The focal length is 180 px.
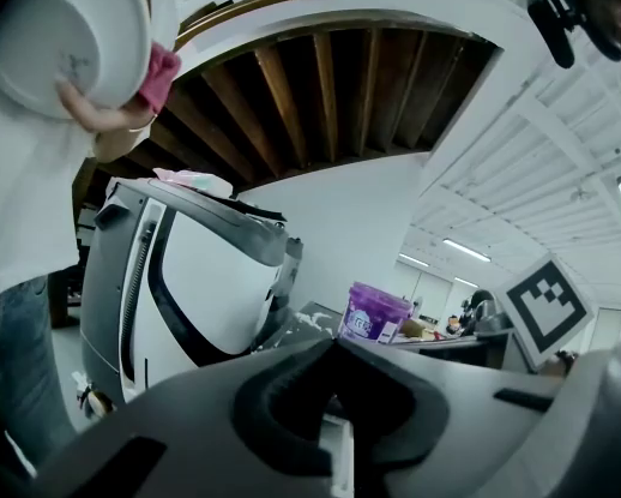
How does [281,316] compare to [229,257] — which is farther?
[281,316]

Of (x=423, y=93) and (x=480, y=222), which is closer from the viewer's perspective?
(x=423, y=93)

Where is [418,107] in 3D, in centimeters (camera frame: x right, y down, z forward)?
(81.3, -111.8, 104.7)

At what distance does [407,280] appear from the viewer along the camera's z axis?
3.937m

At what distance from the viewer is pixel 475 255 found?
10.096 feet

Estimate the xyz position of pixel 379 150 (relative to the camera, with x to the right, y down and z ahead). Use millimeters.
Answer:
(670, -992, 1598)

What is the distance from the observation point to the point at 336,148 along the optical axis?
1516 millimetres

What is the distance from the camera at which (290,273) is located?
1312 millimetres

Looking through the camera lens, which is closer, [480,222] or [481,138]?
[481,138]

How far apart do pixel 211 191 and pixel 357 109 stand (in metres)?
1.139

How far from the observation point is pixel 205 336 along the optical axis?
424 mm

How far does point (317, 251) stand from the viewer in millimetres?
1700

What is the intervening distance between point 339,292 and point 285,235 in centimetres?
114.3

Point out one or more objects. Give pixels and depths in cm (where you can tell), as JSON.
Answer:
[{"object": "person", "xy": [7, 186]}, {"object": "purple tub", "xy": [377, 312], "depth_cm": 36.9}, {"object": "dark worktop", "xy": [308, 316], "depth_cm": 54.2}, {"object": "white washing machine", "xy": [205, 276], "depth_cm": 42.7}, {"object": "white dish", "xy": [61, 24]}]

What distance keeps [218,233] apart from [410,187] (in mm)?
1808

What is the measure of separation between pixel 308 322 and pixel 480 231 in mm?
3739

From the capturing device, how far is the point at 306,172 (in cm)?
171.5

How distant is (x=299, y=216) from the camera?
173.5cm
